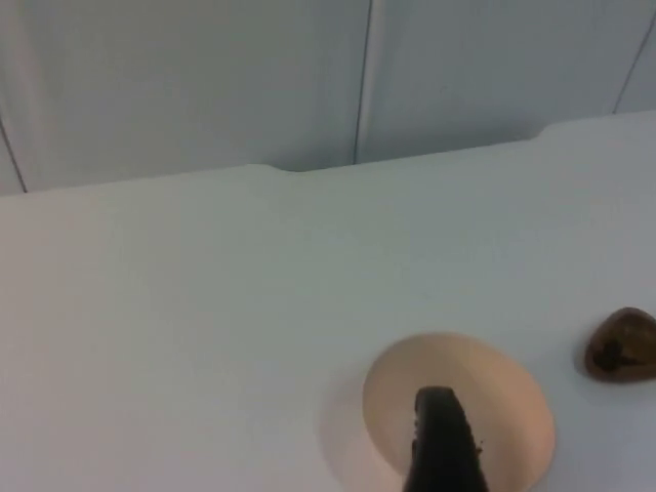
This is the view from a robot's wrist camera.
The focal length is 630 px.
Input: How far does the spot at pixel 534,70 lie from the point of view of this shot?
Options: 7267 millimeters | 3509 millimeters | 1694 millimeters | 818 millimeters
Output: 818 millimeters
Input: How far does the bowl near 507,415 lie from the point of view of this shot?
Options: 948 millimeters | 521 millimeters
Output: 521 millimeters
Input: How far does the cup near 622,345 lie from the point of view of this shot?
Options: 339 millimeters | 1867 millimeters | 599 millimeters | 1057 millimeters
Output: 599 millimeters
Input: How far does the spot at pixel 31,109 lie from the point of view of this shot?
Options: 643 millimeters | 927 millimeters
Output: 643 millimeters
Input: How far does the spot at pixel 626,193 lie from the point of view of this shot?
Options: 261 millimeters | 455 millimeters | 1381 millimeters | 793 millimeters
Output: 793 millimeters
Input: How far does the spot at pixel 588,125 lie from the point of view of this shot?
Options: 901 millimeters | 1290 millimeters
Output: 901 millimeters
